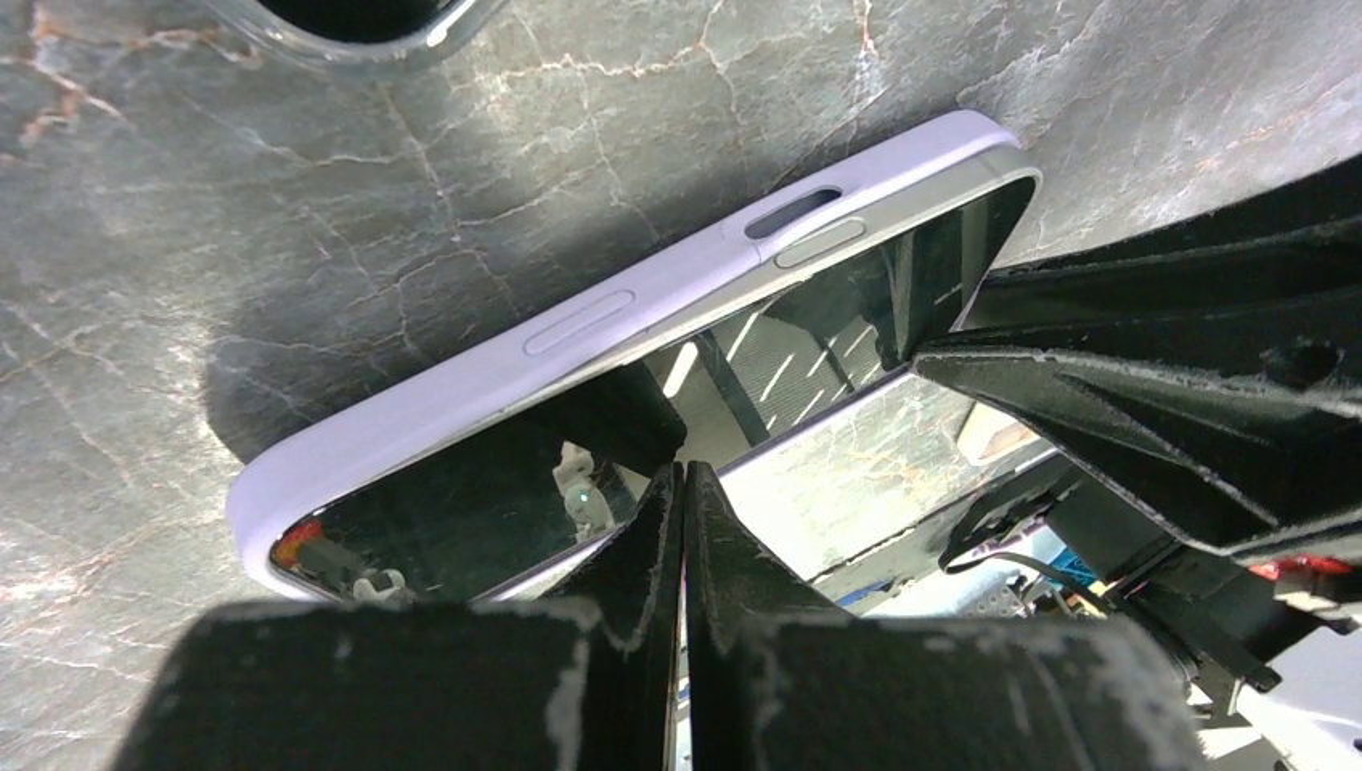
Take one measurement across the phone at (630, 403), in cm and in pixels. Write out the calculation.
Physical size ≈ 14.8 cm
Edges: (269, 586), (1026, 204)
Size in pixels = √((1026 − 269)² + (586 − 204)²) = 848 px
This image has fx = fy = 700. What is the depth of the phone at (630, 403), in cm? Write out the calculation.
Distance from the camera = focal length × physical size ÷ size in pixels = 700 × 14.8 ÷ 848 = 12.2 cm
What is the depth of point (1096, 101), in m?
0.15
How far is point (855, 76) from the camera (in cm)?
11.2
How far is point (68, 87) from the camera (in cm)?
6.3
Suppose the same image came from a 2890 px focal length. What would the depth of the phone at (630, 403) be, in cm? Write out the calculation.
Distance from the camera = focal length × physical size ÷ size in pixels = 2890 × 14.8 ÷ 848 = 50.4 cm
